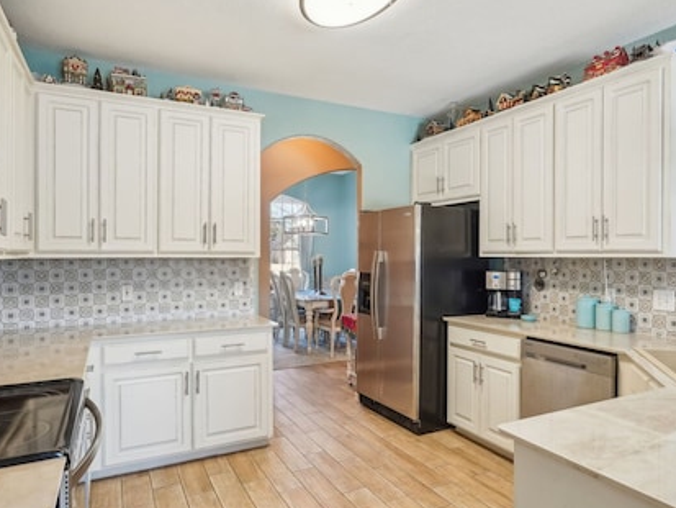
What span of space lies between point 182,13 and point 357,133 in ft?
6.15

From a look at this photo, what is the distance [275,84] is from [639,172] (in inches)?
101

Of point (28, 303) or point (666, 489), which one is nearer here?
point (666, 489)

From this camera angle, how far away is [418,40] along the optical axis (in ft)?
9.27

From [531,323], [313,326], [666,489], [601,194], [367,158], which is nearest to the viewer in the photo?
[666,489]

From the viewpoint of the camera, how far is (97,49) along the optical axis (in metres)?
3.10

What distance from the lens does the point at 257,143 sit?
3437mm

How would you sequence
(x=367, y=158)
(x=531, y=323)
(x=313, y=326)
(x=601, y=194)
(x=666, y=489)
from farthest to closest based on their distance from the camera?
(x=313, y=326) > (x=367, y=158) > (x=531, y=323) > (x=601, y=194) > (x=666, y=489)

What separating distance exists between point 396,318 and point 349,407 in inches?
40.7

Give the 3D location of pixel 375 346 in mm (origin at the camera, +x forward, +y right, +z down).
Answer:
(3917, 321, 770)

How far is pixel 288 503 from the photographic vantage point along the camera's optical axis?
8.30ft

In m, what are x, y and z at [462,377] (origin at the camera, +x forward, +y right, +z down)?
(3.33, 0.89, 0.89)

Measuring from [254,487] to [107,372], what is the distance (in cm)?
107

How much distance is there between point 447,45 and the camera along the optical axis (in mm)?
2885

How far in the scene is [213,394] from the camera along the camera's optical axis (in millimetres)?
3078

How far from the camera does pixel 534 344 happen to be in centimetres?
273

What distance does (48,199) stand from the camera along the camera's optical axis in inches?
115

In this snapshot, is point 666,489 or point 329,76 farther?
point 329,76

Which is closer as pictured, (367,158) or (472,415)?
(472,415)

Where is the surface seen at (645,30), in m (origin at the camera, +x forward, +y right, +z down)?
(2.63, 1.79, -1.30)

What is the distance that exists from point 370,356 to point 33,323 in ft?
7.88

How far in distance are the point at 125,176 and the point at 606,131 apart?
9.57 feet

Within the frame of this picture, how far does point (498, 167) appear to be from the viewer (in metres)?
3.32
